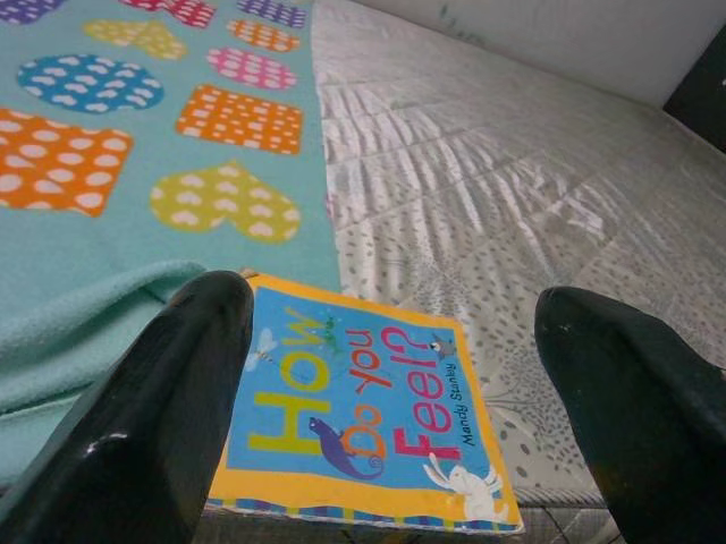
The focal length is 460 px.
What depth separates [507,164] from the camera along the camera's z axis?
68.7 centimetres

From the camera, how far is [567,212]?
2.048ft

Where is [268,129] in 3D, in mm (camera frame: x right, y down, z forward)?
(-112, -160, 522)

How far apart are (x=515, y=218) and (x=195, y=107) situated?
0.389 meters

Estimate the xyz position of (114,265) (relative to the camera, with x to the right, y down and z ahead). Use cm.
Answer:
(-16.8, -0.4, 30.5)

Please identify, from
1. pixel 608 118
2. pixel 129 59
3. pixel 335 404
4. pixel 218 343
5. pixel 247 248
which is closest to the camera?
pixel 218 343

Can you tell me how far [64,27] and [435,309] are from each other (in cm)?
54.9

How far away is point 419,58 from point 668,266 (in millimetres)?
658

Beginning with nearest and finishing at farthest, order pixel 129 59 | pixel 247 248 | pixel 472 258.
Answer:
pixel 247 248
pixel 472 258
pixel 129 59

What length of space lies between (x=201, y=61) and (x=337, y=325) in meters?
0.468

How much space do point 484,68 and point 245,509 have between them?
1147 millimetres

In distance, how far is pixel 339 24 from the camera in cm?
97.8

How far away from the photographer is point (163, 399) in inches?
2.39

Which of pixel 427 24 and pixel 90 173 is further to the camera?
pixel 427 24

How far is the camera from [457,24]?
4.237 ft

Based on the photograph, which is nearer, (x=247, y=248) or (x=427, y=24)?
(x=247, y=248)

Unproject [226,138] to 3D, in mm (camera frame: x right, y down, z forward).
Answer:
(-147, -138, 479)

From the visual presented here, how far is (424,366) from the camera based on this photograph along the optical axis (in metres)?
0.320

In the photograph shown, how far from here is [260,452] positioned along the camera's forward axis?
0.229m

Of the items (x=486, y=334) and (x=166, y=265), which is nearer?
(x=166, y=265)

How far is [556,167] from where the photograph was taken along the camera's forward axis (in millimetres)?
750

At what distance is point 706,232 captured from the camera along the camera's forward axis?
2.485 ft

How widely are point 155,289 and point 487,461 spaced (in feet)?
0.738
